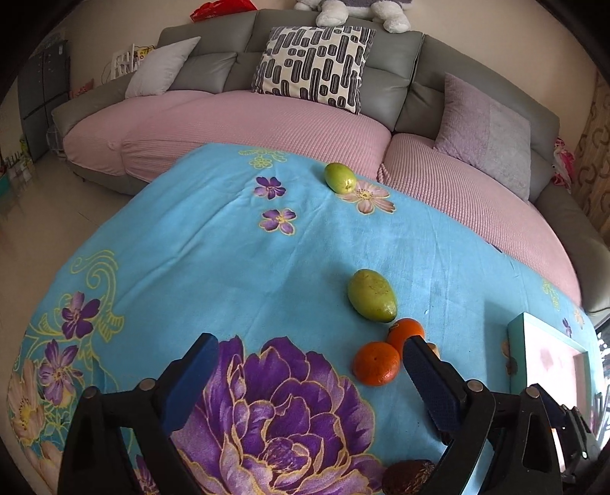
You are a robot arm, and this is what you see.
Does pixel (330,190) appear deeper in the image than pixel (129,239)?
yes

Order pixel (435,109) and pixel (443,310) by distance to the camera: which is closest? Tell me briefly.
Pixel (443,310) is the nearer one.

the depth at pixel (354,466)? Tell me briefly.
Looks like 12.1 centimeters.

Pixel (418,346) and pixel (304,257): which of them is farther from the lens? Tell me briefly.
Farther: pixel (304,257)

Let me check the distance from pixel (129,239) to pixel (330,190). Tell me briefly.
About 25.9 centimeters, straight-line.

How far is pixel (443,310) away from pixel (354,466)? Tell me briefly.
I get 17.8 centimeters.

